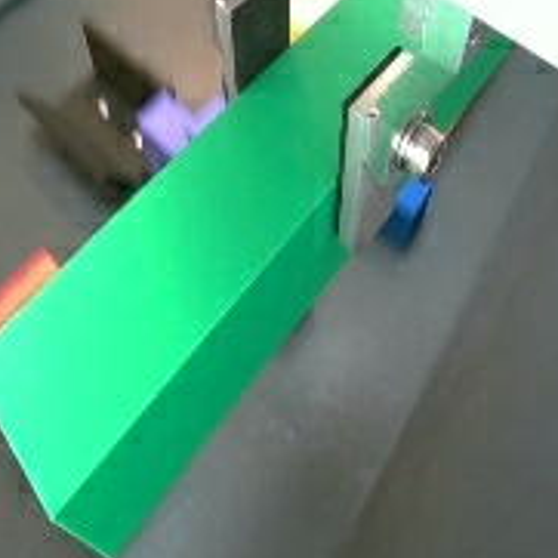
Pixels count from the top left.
distance from camera to pixel x=377, y=417:
34.9 cm
pixel x=510, y=448 depth estimate:
27.1 cm
pixel x=414, y=189 z-depth:
38.7 cm
